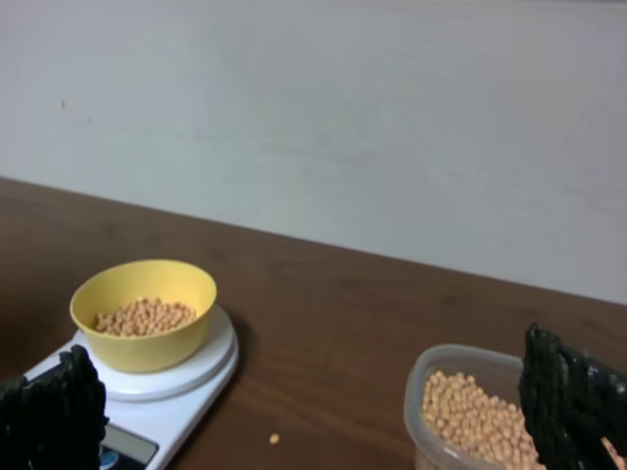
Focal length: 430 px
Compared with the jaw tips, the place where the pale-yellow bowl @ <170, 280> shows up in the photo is higher.
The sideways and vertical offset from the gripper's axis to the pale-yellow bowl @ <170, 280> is 13 centimetres to the left and 14 centimetres down.
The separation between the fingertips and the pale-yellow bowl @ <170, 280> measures 34 centimetres.
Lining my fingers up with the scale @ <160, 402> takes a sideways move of 11 centimetres to the left.
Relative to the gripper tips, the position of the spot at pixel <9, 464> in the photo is lower.
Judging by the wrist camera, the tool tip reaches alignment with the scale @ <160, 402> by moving down.
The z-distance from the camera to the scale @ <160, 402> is 33 centimetres.
